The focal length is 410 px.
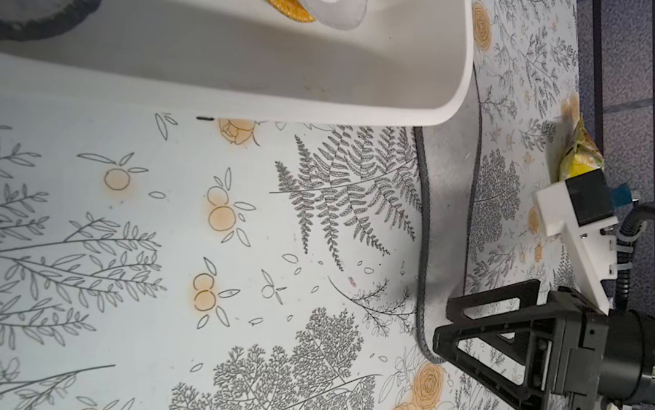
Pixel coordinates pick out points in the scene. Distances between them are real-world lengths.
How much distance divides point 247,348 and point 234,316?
17 mm

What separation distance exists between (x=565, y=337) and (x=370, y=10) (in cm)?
22.0

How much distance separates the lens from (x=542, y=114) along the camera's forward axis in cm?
46.4

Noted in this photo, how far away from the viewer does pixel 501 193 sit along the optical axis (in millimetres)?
390

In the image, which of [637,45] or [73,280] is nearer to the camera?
[73,280]

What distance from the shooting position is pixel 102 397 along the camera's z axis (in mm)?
183

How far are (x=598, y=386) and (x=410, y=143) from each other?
198 mm

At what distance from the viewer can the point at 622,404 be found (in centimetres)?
22.3

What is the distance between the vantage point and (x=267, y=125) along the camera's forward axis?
0.237m

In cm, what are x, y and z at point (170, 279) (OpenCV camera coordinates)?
(-6.5, 3.2, 20.2)

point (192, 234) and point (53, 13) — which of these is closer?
point (53, 13)

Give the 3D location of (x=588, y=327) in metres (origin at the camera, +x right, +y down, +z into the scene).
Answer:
(0.146, 0.064, 0.201)

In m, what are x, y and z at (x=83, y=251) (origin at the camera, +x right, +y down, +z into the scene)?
(-0.088, 0.018, 0.185)

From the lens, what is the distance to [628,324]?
21.9 cm

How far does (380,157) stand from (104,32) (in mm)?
154

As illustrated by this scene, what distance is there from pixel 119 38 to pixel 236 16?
0.177ft

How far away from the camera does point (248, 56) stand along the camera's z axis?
0.228 m

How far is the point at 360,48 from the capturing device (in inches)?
10.72

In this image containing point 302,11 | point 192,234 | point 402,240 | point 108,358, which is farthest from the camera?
point 402,240

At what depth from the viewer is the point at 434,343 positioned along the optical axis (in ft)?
0.841

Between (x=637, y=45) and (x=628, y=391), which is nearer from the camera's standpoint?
(x=628, y=391)

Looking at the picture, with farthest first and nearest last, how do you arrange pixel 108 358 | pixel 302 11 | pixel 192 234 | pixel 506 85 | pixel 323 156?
pixel 506 85
pixel 323 156
pixel 302 11
pixel 192 234
pixel 108 358

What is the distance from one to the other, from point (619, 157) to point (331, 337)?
22.39 inches
